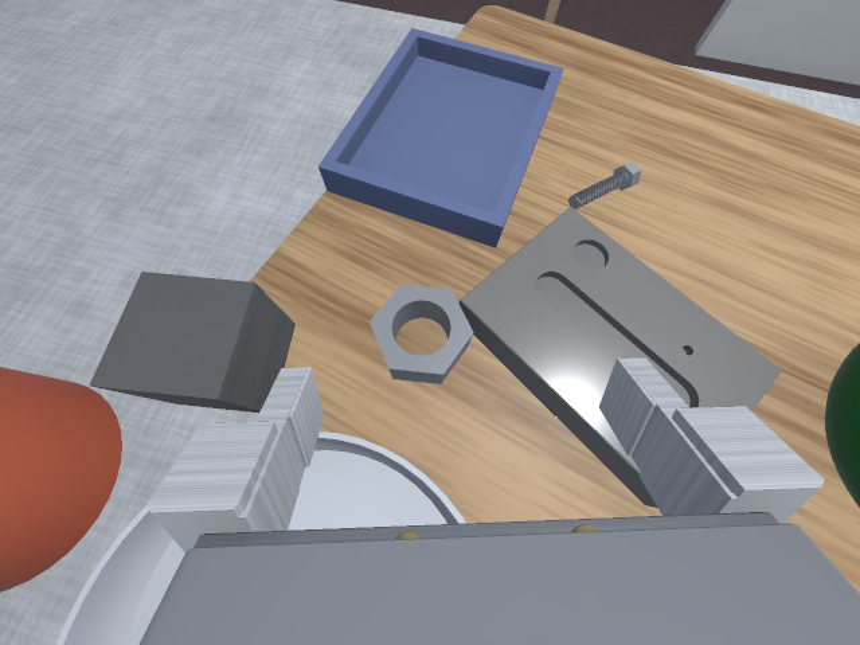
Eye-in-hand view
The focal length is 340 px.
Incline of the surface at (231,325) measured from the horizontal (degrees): 1
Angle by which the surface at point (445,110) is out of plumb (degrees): 90
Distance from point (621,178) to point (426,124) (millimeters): 116
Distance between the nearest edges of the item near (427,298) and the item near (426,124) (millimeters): 42
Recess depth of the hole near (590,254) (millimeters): 4
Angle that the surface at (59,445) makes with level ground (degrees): 90
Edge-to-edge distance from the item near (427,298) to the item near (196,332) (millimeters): 40
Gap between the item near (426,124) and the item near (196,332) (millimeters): 78
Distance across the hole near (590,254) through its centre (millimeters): 17
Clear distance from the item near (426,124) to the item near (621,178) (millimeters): 28
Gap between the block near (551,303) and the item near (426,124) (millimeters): 14
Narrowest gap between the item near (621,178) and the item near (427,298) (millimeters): 91
